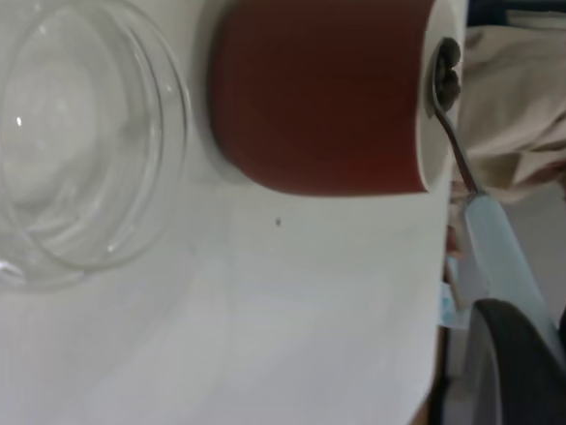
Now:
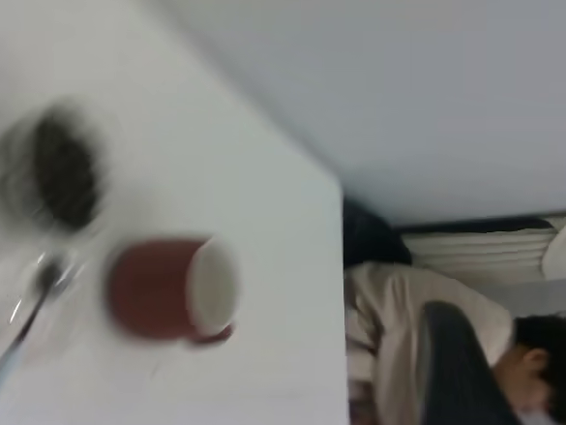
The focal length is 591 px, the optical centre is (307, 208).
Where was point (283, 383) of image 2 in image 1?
[399, 221]
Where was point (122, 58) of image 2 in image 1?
out of view
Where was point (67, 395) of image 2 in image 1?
[129, 322]
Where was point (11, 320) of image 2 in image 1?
out of view
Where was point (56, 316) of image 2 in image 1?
[95, 169]
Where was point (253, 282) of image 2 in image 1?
hidden
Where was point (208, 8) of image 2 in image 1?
out of view
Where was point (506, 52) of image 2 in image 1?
out of view
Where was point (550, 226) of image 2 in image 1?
out of view
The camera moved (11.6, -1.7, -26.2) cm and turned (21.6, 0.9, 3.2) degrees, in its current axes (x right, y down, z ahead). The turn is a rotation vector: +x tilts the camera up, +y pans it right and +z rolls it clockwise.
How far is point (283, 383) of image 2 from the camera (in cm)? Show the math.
Same point in image 1: (399, 221)
Lens distortion: small
Without the rotation = (399, 221) rotated by (-21.6, -0.9, -3.2) degrees = (404, 451)
Disparity in x = 404 − 283 = 121 px
Pixels from centre = 404 − 307 = 97 px
Depth = (focal length × move right − pixels from centre × move ahead) / disparity = (591 × 11.6 − 97 × (-26.2)) / 121 = (6855.6 − (-2541.4)) / 121 = 9397 / 121 = 77.7 cm
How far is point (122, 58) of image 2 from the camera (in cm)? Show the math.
Same point in image 1: out of view, so can't triangulate
Depth by eye ≈ 53.3 cm
